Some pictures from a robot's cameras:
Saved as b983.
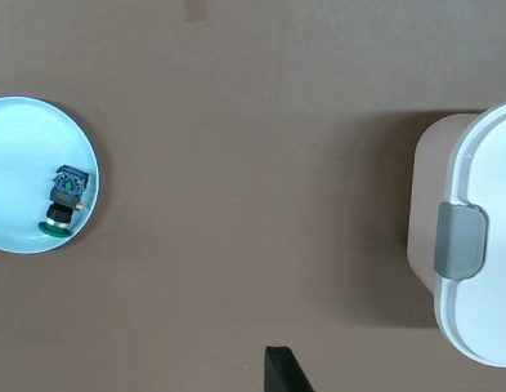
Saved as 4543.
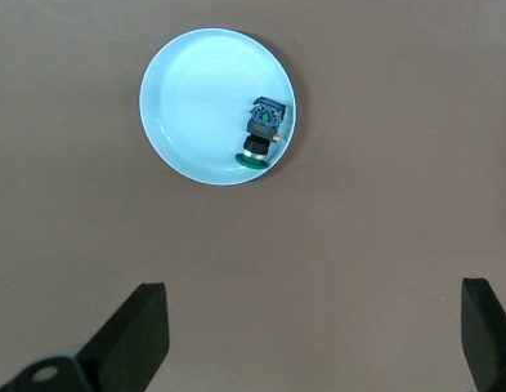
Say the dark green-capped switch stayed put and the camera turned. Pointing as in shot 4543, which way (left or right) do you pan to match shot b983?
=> Right
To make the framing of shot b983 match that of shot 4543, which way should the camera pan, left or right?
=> Left
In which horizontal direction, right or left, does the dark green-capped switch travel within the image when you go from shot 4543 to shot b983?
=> Left
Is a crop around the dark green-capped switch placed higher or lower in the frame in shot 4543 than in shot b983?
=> Higher
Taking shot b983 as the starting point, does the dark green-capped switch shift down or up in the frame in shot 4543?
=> Up
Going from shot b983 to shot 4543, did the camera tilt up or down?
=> Down
